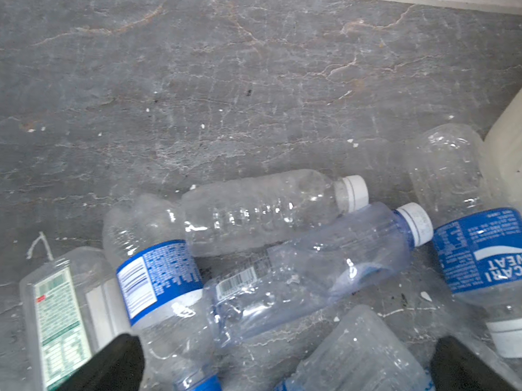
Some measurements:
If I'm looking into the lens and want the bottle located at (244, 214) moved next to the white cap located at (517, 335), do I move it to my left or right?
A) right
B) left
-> B)
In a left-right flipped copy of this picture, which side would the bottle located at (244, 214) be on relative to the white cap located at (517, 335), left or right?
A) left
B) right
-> B)
